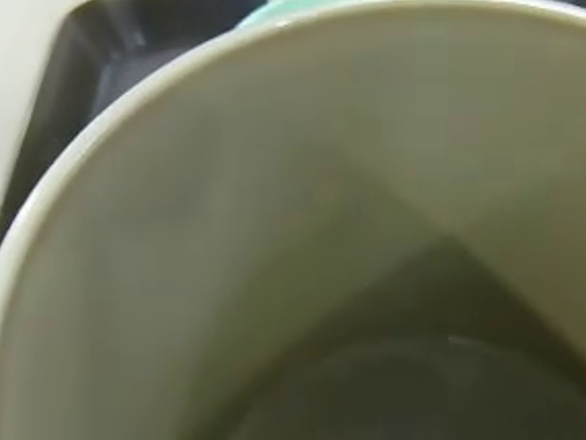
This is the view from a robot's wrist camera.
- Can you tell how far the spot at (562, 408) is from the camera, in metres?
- 0.138 metres
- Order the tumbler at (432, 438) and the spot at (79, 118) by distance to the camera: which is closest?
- the tumbler at (432, 438)
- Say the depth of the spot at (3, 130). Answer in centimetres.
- 36.3 centimetres
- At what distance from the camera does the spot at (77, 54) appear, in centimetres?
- 36.0 centimetres
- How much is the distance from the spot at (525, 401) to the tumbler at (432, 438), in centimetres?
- 2.1 centimetres
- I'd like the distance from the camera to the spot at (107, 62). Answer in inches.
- 14.5 inches
